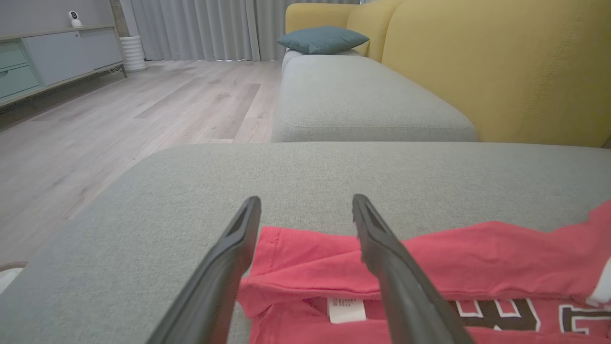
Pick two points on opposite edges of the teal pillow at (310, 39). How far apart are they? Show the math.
Real span ≈ 63.9 cm
Opposite edges: (278, 39), (368, 39)
Apparent span = 368 − 278 = 90 px
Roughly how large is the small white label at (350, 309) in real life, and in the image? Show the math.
Real span ≈ 2.6 cm
Opposite edges: (328, 311), (364, 309)
Apparent span = √((364 − 328)² + (311 − 309)²) = 36 px
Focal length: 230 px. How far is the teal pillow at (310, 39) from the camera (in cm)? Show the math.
Depth = focal length × real span ÷ apparent span = 230 × 63.9 ÷ 90 = 163.3 cm
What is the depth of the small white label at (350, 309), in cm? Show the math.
Depth = focal length × real span ÷ apparent span = 230 × 2.6 ÷ 36 = 16.6 cm
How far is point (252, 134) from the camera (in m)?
1.32
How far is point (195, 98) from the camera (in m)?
1.85
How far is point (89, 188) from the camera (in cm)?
89.9
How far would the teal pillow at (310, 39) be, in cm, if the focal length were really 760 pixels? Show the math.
Depth = focal length × real span ÷ apparent span = 760 × 63.9 ÷ 90 = 539.6 cm
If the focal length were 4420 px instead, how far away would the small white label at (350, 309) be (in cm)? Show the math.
Depth = focal length × real span ÷ apparent span = 4420 × 2.6 ÷ 36 = 319.2 cm
